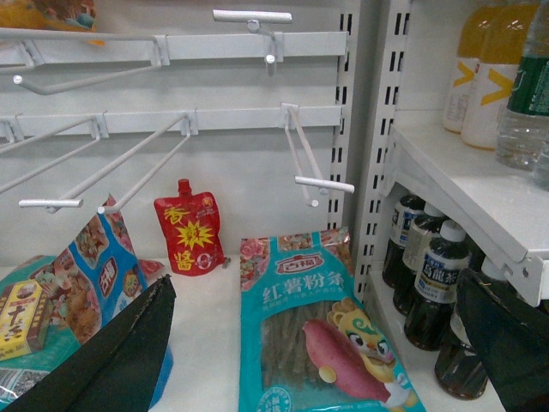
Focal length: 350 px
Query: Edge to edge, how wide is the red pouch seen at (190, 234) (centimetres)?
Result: Somewhere near 9.3 centimetres.
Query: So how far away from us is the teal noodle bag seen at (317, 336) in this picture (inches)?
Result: 16.7 inches from the camera.
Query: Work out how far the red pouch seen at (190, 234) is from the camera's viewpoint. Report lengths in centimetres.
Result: That's 57.2 centimetres.
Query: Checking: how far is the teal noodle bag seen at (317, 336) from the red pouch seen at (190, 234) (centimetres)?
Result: Somewhere around 27.1 centimetres.
